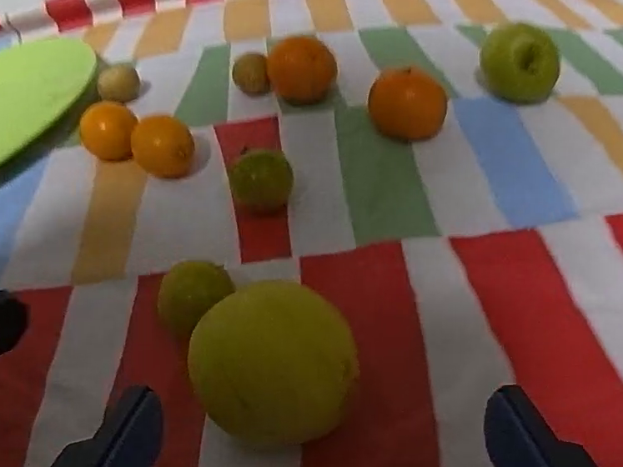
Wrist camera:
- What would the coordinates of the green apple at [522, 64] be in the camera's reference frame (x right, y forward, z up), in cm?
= 11.5, 26.7, 10.6
